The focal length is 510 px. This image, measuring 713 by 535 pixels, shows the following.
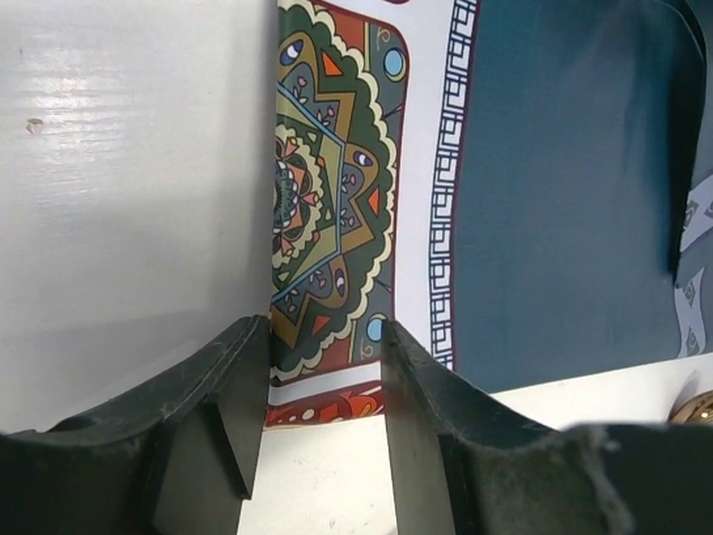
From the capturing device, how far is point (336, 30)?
0.148 metres

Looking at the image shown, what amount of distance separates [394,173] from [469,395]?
0.101 m

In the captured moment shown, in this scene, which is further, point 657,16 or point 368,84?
point 657,16

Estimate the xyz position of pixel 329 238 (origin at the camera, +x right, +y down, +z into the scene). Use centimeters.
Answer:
(-0.9, -0.9, 15.9)

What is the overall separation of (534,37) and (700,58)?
0.137m

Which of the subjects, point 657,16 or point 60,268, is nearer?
point 60,268

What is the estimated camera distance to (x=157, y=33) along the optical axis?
0.411 ft

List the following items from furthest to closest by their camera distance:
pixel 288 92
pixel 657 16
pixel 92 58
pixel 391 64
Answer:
pixel 657 16
pixel 391 64
pixel 288 92
pixel 92 58

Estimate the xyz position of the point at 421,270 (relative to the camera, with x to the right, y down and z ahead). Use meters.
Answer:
(0.024, 0.001, 0.192)

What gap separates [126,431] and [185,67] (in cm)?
9.9

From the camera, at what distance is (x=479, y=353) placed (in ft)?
0.744

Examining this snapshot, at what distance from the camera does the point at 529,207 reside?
0.228 metres

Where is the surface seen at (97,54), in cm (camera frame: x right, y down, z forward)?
(-6.1, -5.1, 11.9)

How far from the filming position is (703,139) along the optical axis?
0.288m

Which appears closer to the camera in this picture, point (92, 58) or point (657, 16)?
point (92, 58)

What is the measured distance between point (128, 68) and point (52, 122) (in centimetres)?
2.2

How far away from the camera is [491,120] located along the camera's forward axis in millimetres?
201

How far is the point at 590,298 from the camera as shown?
277 millimetres

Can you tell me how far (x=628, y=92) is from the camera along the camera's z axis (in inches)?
9.90

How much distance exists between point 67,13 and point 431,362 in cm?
11.2

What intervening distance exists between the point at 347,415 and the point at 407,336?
0.215 ft

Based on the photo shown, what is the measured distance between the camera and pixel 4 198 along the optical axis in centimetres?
11.4

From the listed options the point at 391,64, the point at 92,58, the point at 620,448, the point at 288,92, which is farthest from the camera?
the point at 391,64
